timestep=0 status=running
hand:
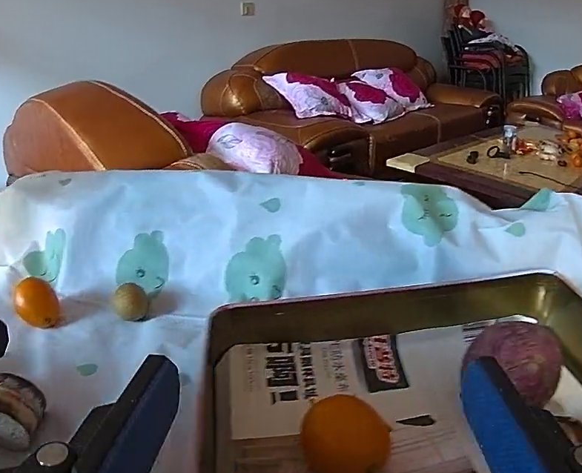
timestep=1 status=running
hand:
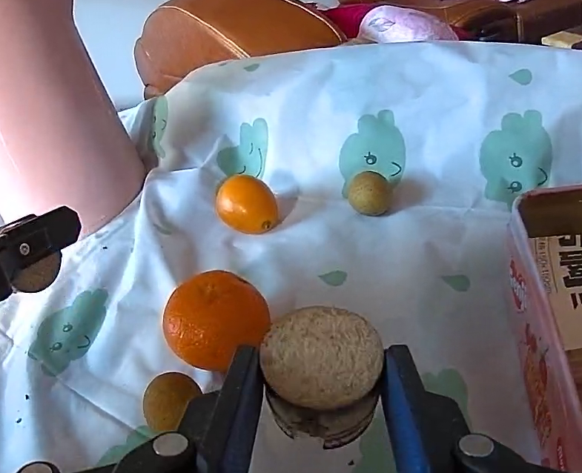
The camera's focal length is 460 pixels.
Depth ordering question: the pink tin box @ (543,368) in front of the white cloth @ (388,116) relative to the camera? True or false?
True
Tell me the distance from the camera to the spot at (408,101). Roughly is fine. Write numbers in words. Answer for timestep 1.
Twenty-eight centimetres
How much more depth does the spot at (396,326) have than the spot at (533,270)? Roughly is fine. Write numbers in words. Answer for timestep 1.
Five centimetres
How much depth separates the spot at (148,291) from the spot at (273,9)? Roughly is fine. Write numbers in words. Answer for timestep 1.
Eighty-eight centimetres
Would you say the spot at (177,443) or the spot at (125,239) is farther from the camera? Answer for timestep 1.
The spot at (125,239)
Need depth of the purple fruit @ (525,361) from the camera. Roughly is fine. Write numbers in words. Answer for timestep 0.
Seventeen centimetres
